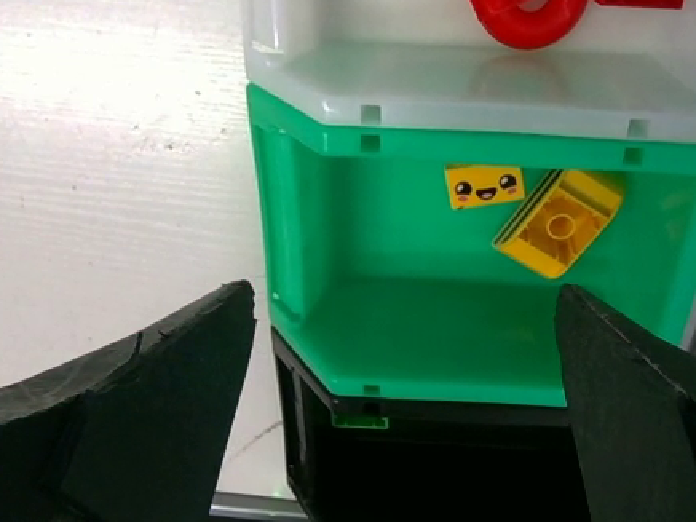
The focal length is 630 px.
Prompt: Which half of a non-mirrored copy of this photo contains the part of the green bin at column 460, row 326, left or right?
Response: right

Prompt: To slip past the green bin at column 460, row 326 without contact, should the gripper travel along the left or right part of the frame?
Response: left

